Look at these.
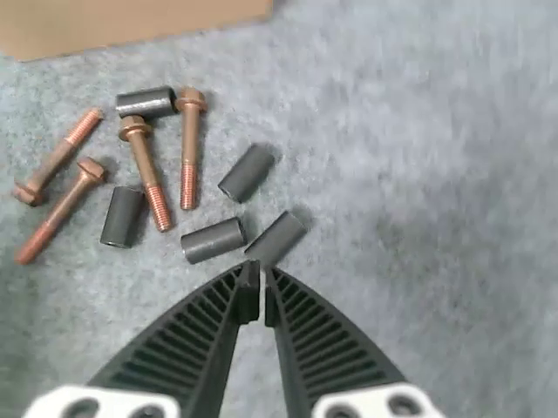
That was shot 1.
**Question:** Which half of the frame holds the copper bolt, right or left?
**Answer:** left

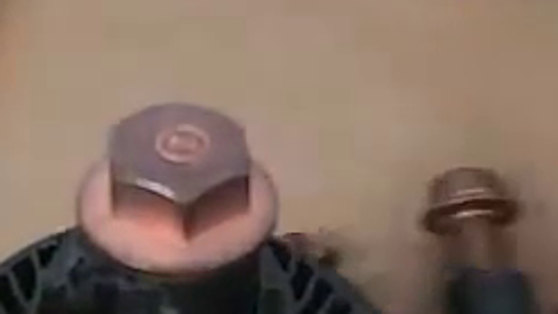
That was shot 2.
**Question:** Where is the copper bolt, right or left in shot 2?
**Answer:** right

